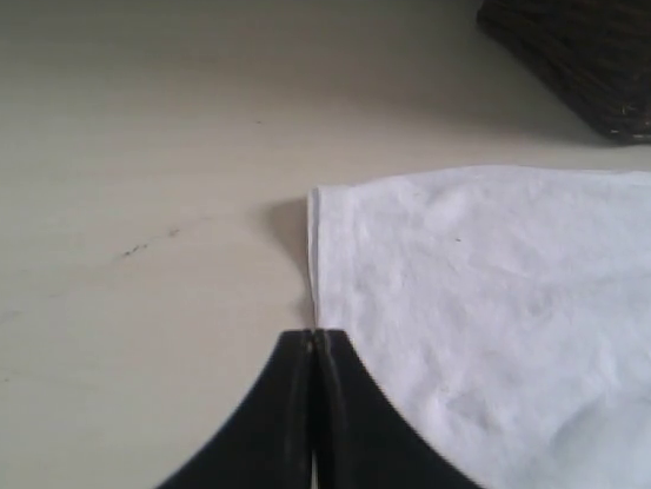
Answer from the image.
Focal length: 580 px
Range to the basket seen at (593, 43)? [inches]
Depth: 17.9 in.
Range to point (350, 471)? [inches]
Depth: 2.8 in.
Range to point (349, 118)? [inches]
Depth: 17.6 in.
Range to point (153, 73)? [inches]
Depth: 18.1 in.
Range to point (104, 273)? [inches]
Depth: 12.4 in.
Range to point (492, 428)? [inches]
Depth: 10.8 in.
